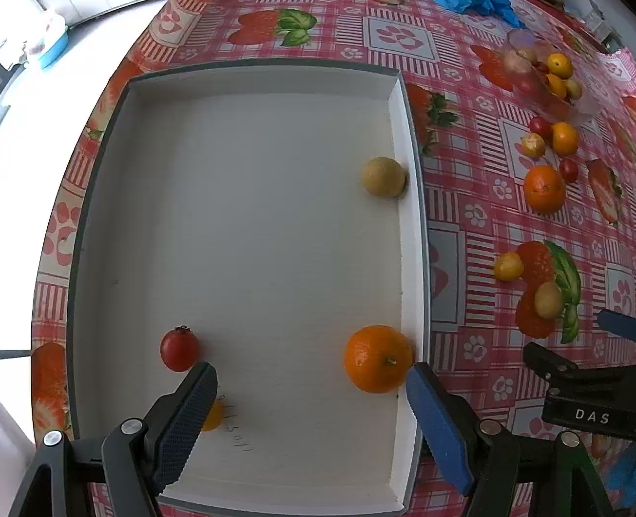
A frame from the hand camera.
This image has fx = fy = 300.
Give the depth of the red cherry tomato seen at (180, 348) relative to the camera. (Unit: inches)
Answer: roughly 5.9 in
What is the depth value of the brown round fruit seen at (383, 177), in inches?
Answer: roughly 7.1 in
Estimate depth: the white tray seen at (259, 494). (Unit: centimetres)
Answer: roughly 14.3 cm
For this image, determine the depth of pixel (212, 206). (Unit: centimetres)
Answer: roughly 19.1 cm
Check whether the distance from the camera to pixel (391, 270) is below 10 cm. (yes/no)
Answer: no
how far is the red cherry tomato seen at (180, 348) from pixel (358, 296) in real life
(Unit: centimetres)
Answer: roughly 11.1 cm
